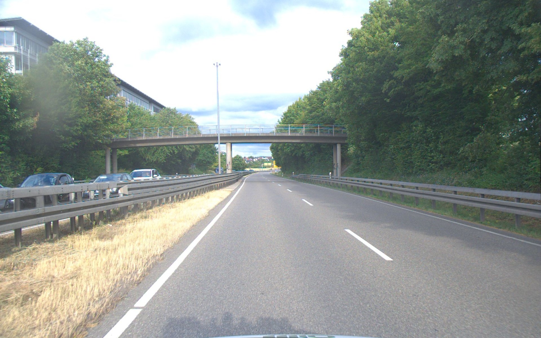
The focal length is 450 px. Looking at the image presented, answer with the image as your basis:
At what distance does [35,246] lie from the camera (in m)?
9.74

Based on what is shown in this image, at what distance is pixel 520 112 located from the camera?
17.5 metres

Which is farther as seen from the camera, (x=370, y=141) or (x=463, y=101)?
(x=370, y=141)

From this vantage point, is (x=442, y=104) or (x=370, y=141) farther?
(x=370, y=141)

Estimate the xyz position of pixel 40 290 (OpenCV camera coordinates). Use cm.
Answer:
(-271, 137, 525)

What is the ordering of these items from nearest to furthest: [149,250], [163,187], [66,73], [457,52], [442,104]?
[149,250] → [457,52] → [163,187] → [442,104] → [66,73]

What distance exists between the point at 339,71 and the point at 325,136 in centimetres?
1491

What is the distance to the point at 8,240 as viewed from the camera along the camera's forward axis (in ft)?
33.1

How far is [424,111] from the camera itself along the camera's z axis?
93.8 feet

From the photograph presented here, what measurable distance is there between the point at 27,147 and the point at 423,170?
31.6 meters

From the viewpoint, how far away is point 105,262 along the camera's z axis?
272 inches

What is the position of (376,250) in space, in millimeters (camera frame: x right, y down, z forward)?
(1925, 1535, 8668)

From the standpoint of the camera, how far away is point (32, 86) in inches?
1465

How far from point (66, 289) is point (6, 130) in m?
33.5

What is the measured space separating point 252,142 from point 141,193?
147 feet

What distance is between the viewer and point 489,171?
73.9ft

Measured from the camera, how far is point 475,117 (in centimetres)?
2345

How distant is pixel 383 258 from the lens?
312 inches

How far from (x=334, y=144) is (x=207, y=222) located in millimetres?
48283

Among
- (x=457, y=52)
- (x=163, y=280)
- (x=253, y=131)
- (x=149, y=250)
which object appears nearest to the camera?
(x=163, y=280)

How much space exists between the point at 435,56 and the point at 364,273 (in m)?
11.5

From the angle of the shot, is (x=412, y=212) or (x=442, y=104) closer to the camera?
(x=412, y=212)

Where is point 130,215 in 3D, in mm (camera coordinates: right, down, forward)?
(-5065, 1630, 15962)
